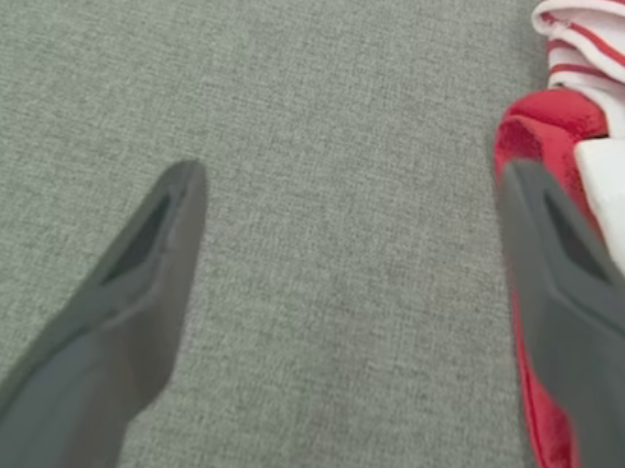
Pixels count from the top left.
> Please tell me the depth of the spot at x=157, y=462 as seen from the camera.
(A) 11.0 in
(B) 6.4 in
(B)
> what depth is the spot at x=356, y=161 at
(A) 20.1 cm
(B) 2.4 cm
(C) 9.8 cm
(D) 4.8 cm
(A)
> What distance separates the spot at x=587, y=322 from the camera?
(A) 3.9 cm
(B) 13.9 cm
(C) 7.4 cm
(C)
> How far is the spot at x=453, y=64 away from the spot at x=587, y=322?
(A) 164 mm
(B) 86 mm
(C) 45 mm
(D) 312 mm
(A)
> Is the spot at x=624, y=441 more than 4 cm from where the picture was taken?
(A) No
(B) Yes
(B)
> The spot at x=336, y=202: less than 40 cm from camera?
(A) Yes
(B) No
(A)
